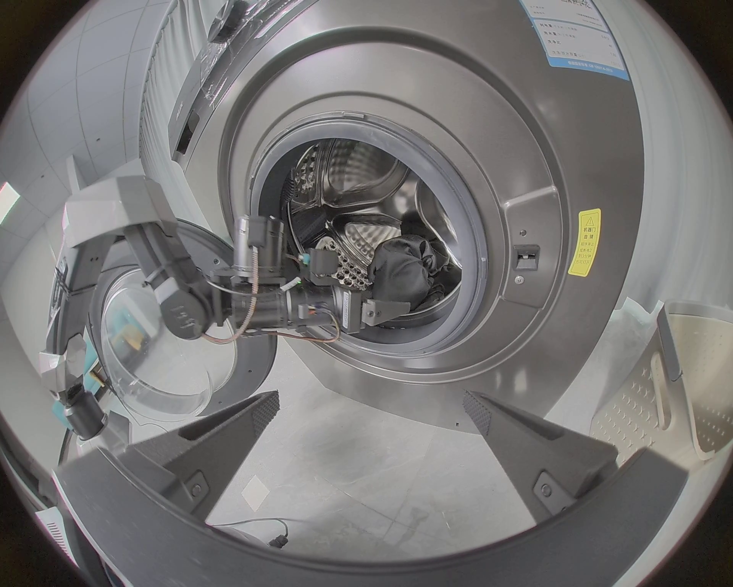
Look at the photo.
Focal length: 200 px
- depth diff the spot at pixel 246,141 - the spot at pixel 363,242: -37.3 centimeters.
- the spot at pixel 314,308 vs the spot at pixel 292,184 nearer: The spot at pixel 314,308.
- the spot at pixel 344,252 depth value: 58.4 centimeters.
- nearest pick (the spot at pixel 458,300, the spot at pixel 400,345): The spot at pixel 458,300.
